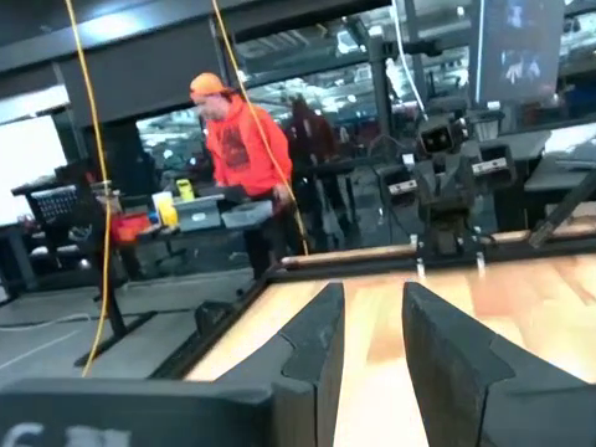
farther object (the spot at pixel column 137, row 129 | the spot at pixel column 86, row 353): The spot at pixel column 137, row 129.
depth to the spot at pixel column 215, row 24: 11.2 ft.
greater camera distance (the spot at pixel column 535, row 54, the spot at pixel column 47, row 139): The spot at pixel column 47, row 139.
depth at the spot at pixel column 8, row 62: 11.9 ft.
